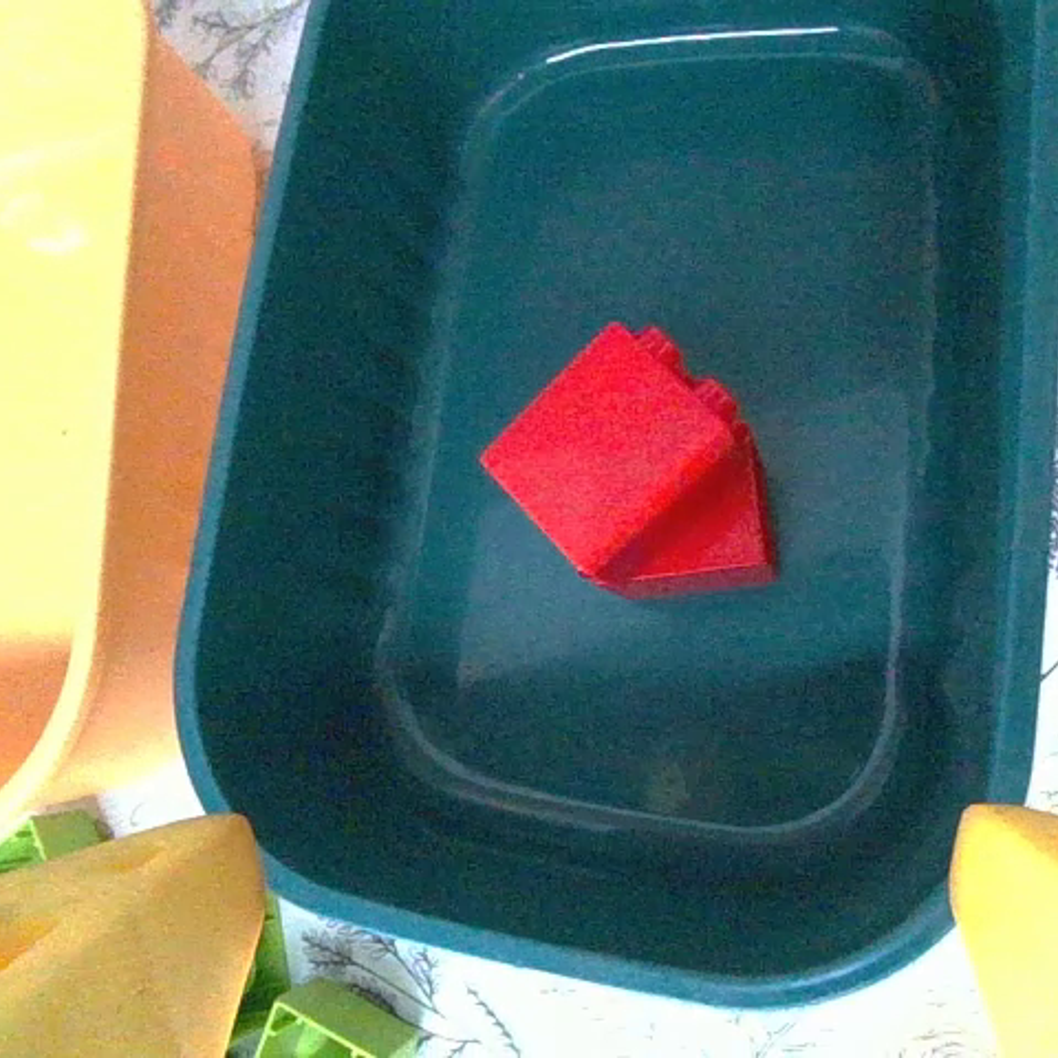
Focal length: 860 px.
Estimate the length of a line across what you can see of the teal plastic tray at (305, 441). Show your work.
Actual span ≈ 16.4 cm
Edge pixels: (211, 476), (1050, 509)
Span in the image = √((1050 − 211)² + (509 − 476)²) = 840 px
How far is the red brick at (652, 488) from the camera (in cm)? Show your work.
Actual span ≈ 4.5 cm
Edge pixels: (573, 568), (738, 403)
Span in the image = √((738 − 573)² + (568 − 403)²) = 233 px
Distance = focal length × actual span / span in the image = 860 × 4.5 / 233 = 16.6 cm
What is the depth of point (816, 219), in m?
0.225
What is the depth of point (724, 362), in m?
0.225
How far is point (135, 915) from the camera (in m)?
0.070
